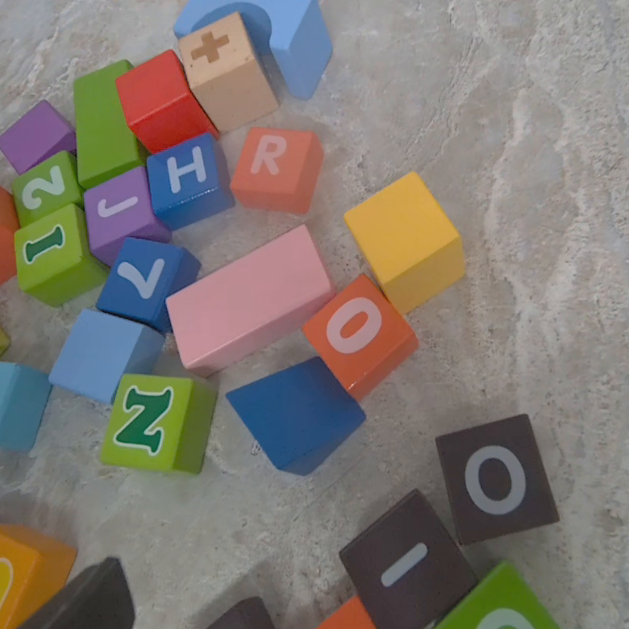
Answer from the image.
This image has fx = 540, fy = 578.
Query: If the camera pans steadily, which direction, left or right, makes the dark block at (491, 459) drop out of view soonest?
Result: Left.
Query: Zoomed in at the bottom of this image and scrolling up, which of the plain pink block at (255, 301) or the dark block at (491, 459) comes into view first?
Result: The dark block.
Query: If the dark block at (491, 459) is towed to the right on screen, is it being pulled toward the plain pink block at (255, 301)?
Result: No.
